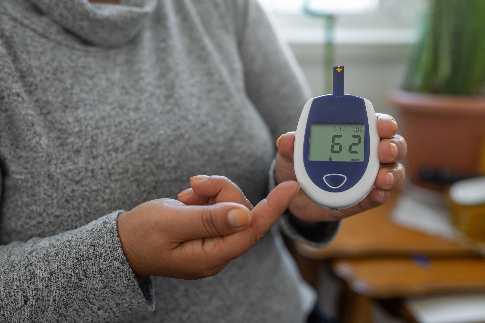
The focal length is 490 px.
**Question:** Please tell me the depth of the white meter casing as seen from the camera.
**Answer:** 15.5 in

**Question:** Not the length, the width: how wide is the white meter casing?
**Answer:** 2.6 in

